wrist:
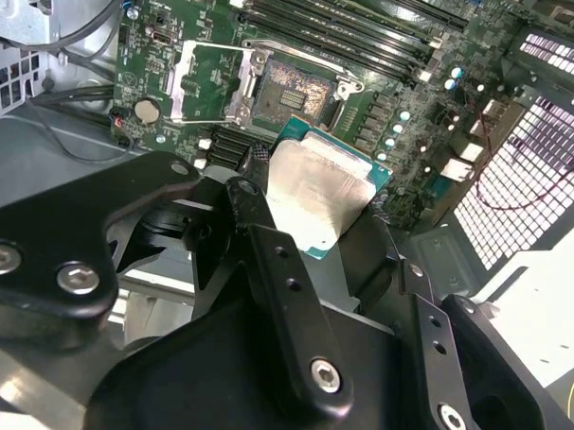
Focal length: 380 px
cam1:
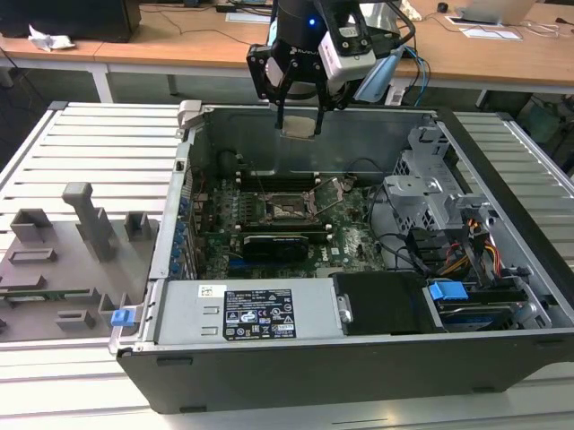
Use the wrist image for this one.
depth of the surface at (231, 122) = 32.4 cm
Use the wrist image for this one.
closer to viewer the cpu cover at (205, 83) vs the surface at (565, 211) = the surface at (565, 211)
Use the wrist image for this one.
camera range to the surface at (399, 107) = 31.4 cm
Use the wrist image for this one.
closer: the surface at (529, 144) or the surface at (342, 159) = the surface at (342, 159)
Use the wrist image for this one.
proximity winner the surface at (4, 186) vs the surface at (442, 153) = the surface at (4, 186)
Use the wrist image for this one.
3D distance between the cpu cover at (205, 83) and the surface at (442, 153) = 21.0 cm
